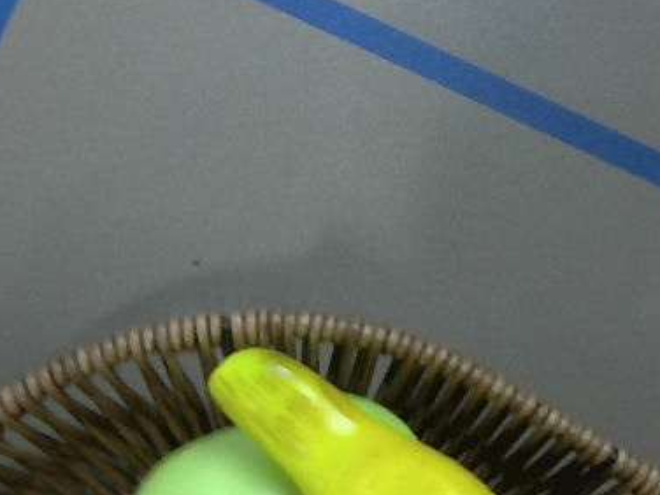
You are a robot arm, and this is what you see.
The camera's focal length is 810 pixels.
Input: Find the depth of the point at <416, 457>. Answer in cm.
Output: about 14.4 cm
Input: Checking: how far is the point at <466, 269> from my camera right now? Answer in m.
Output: about 0.249 m
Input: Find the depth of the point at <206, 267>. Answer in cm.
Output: about 24.7 cm
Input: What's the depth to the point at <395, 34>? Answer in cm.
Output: about 25.5 cm
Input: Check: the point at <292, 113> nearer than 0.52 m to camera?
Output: yes
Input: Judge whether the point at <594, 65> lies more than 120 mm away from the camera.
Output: yes
